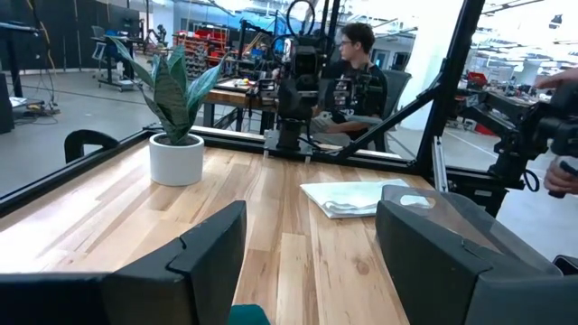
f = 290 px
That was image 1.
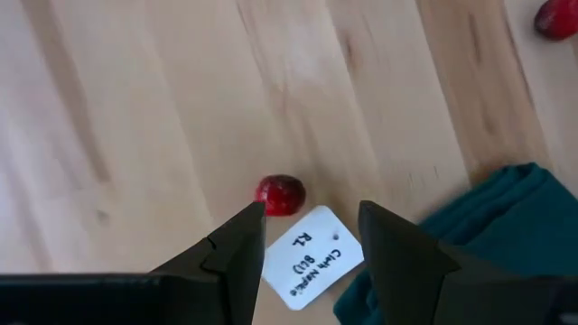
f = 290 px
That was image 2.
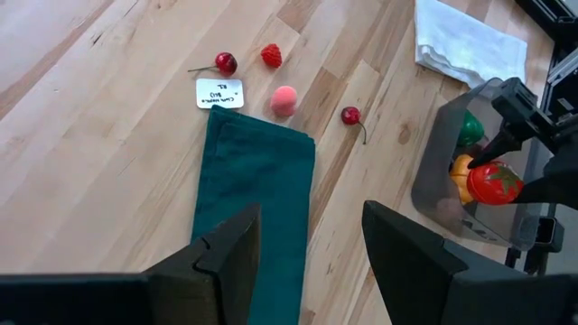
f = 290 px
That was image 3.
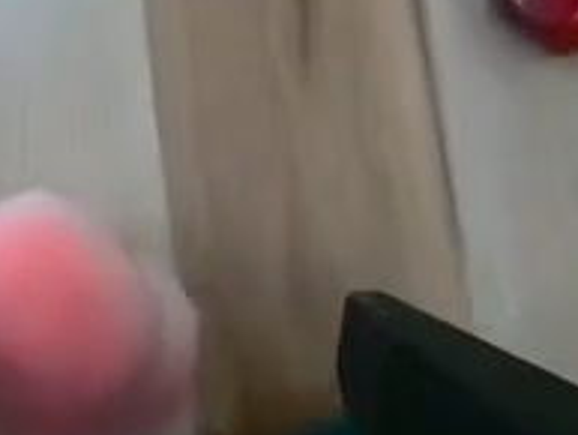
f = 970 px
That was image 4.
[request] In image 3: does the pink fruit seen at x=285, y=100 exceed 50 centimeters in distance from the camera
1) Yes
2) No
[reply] 2) No
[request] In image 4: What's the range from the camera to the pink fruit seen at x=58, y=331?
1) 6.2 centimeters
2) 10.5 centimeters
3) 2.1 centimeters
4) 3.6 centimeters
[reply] 2) 10.5 centimeters
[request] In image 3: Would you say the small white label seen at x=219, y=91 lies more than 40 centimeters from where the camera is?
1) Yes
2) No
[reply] 2) No
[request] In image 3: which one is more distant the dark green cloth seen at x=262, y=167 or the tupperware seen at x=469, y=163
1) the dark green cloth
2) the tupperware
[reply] 2) the tupperware
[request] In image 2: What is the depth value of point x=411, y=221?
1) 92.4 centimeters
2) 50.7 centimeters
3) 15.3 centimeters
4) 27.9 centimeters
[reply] 3) 15.3 centimeters
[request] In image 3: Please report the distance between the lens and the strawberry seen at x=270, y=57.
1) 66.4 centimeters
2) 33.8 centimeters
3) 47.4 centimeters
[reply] 2) 33.8 centimeters
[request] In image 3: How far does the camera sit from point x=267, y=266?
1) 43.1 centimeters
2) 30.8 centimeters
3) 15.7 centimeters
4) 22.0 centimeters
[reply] 2) 30.8 centimeters
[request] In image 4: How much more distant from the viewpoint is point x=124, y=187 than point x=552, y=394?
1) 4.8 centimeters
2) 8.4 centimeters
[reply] 1) 4.8 centimeters
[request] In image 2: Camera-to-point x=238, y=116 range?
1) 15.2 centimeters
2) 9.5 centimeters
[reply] 1) 15.2 centimeters
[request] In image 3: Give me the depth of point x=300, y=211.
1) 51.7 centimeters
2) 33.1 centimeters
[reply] 2) 33.1 centimeters
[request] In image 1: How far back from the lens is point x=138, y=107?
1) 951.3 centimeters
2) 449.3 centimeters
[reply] 2) 449.3 centimeters
